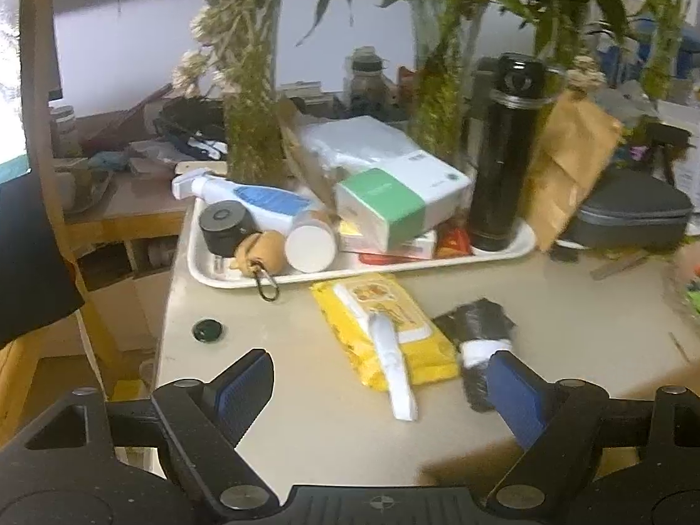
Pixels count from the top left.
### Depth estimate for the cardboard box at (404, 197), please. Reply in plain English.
From where the picture was taken, the cardboard box at (404, 197) is about 0.500 m away.

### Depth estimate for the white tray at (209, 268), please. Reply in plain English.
From where the picture was taken, the white tray at (209, 268) is about 0.502 m away.

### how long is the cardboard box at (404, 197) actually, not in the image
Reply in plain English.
In real life, the cardboard box at (404, 197) is about 0.138 m long.

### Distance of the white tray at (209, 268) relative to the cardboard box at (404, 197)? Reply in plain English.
The distance from the cardboard box at (404, 197) to the white tray at (209, 268) is 0.232 m.

